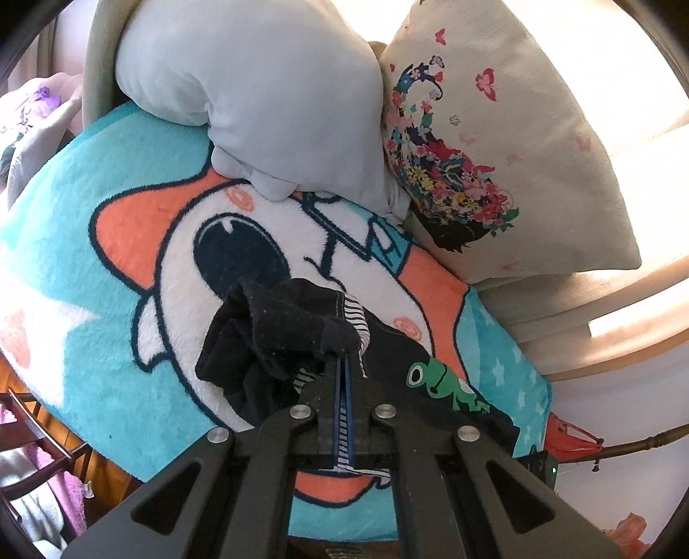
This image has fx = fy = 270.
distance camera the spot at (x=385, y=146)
264mm.
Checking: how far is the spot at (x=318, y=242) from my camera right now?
289mm.
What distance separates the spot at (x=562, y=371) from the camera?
525mm.
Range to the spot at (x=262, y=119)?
198mm.
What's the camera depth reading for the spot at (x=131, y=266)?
173mm.
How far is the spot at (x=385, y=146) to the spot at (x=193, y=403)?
314mm.
